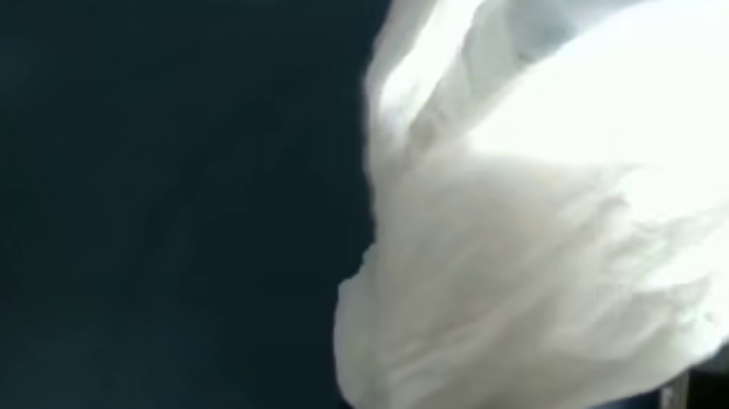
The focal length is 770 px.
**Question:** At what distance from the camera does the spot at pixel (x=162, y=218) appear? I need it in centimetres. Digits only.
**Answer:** 11.4

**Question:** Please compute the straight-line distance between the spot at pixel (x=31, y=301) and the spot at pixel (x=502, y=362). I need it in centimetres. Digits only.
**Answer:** 7.1

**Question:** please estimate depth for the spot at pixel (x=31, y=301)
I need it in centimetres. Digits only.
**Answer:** 11.4

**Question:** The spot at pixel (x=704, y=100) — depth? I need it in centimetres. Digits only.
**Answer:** 8.5

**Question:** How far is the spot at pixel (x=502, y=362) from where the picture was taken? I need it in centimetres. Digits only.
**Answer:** 7.9

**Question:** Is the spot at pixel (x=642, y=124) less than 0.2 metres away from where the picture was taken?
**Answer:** yes

